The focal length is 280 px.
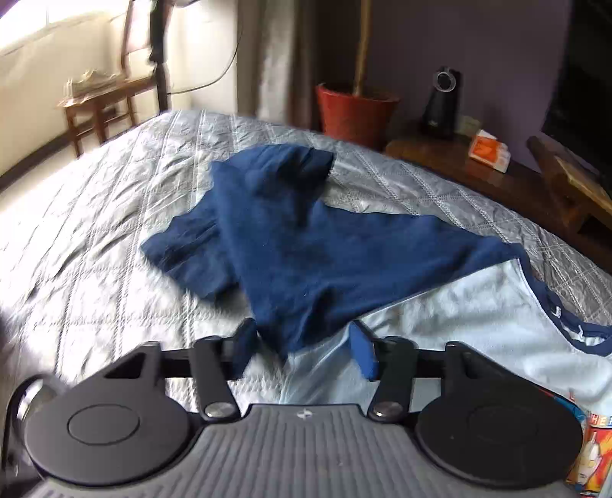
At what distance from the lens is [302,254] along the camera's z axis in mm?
163

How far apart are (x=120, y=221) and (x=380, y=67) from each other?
104.0 cm

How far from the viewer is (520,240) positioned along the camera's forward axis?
19.9 cm

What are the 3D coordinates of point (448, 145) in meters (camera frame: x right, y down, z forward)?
(0.435, -0.355, 0.742)

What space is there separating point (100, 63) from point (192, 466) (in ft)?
8.250

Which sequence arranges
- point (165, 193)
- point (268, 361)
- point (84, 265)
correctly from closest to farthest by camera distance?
point (268, 361) < point (84, 265) < point (165, 193)

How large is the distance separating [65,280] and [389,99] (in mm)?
848

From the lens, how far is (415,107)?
89.0 cm

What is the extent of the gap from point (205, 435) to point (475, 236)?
8.80 inches

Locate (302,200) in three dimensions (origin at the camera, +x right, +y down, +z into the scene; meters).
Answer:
(-0.003, -0.048, 0.217)

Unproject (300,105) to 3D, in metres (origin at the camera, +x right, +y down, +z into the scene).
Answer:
(-0.020, -0.516, 0.837)

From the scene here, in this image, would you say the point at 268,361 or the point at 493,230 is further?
the point at 493,230

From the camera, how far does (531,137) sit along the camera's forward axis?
0.715 m

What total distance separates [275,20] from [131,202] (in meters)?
0.774

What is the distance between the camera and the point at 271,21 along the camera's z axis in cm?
61.6

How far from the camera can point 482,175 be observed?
0.614m

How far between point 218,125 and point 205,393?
1.238 ft

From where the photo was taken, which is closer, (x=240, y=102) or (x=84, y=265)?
(x=84, y=265)

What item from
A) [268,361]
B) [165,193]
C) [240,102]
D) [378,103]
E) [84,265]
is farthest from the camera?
[240,102]

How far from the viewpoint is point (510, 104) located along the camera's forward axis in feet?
2.329

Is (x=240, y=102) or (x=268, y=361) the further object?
(x=240, y=102)

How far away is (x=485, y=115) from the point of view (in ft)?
2.574

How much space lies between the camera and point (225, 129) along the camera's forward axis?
0.337m
